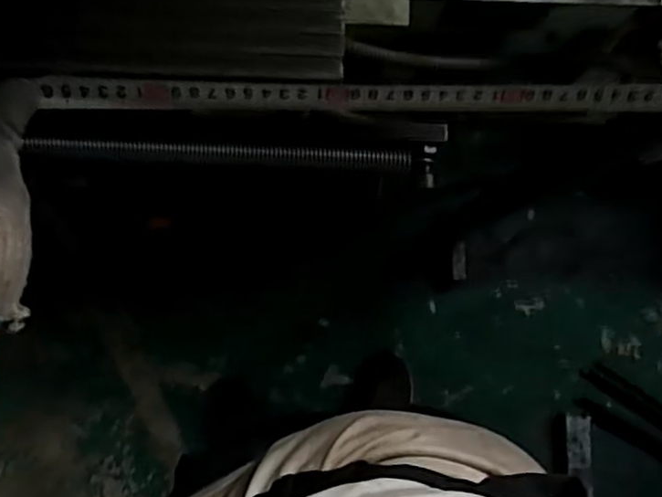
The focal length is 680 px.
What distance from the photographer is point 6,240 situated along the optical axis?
32.7 centimetres

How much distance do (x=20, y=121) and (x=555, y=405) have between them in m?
1.352

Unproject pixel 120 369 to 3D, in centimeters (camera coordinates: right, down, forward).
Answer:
(-43.3, 25.1, 135.4)

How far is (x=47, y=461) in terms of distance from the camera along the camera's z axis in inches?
52.01

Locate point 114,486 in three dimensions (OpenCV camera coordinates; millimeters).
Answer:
(-454, 499, 1353)

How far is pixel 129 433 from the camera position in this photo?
1371 mm

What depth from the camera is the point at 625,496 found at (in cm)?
148.7

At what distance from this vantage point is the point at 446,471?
0.379 m

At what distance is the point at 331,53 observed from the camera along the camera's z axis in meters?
0.385

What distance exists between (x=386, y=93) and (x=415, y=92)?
0.66 inches

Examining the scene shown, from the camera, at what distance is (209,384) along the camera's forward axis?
140.7 centimetres

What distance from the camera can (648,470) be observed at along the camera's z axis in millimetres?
1494

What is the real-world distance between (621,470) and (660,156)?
0.671 meters

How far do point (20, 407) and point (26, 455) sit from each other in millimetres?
105

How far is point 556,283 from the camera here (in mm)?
1516

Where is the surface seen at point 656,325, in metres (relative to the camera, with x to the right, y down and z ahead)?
(0.726, 0.180, 1.564)
